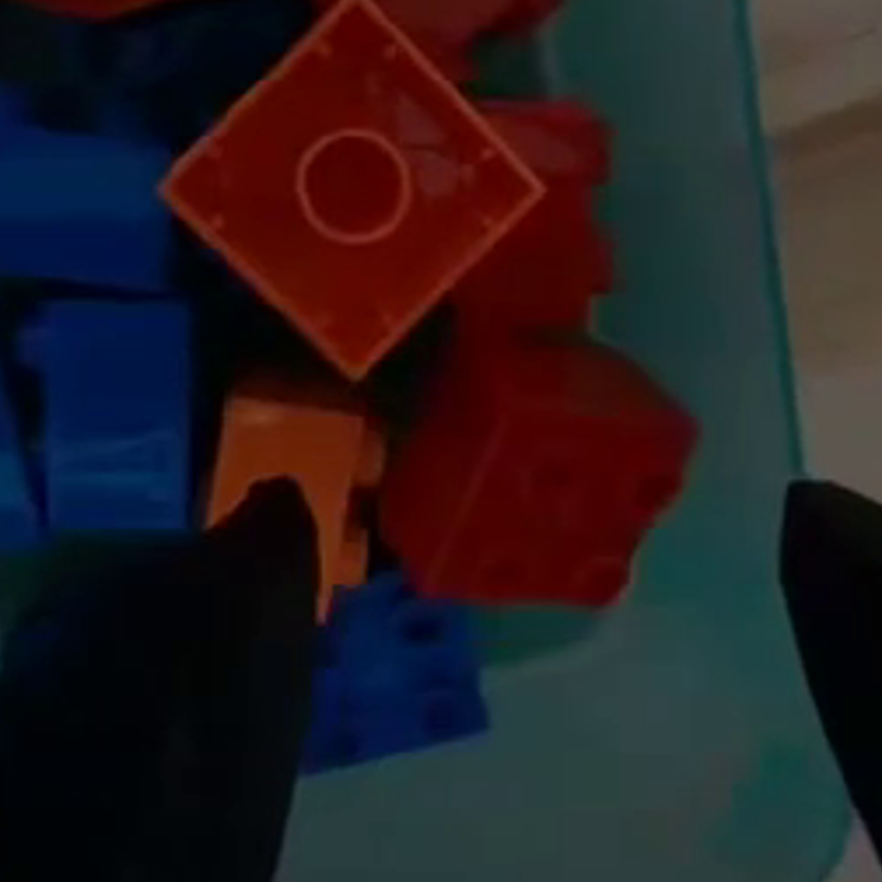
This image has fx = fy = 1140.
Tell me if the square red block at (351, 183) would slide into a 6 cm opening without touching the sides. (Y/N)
Y

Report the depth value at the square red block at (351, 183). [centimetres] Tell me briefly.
13.1 cm.

